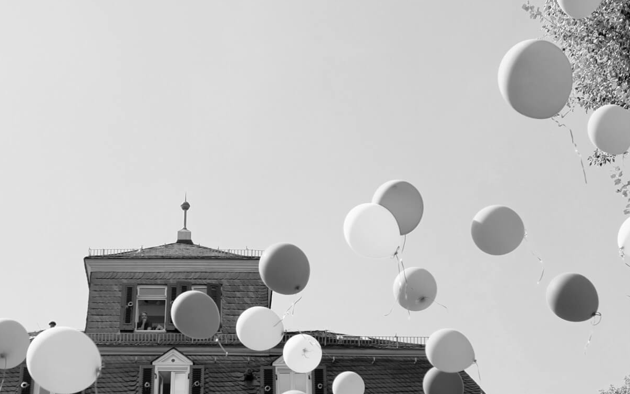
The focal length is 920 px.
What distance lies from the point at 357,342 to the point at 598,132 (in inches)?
385

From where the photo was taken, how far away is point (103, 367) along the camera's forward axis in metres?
18.1

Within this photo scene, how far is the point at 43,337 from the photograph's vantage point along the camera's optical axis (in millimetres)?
8865

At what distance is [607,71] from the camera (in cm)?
1251

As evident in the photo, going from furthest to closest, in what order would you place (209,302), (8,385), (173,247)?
(173,247) → (8,385) → (209,302)

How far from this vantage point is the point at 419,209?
34.0 ft

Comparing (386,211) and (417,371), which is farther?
(417,371)

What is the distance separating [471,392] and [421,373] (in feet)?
3.36

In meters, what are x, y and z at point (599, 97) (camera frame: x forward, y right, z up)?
(12.78, 3.85, 1.34)

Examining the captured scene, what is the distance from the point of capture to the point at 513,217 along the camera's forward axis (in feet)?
33.7

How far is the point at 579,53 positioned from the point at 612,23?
0.69m

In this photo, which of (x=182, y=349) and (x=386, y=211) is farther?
(x=182, y=349)

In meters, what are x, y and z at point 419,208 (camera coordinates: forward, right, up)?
(10.36, 1.16, -0.13)

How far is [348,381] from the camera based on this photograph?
12642 millimetres

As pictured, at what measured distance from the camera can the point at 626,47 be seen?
40.4ft

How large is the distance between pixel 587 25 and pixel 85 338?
7.88m

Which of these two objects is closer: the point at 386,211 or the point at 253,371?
the point at 386,211

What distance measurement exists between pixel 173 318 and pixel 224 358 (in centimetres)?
729

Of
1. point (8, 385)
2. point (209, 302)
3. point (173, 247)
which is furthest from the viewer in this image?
point (173, 247)

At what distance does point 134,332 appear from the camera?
1841 cm

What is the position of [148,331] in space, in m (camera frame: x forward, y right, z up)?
(18.46, -3.38, -2.74)

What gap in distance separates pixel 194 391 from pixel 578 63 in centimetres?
910

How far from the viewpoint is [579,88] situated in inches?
511
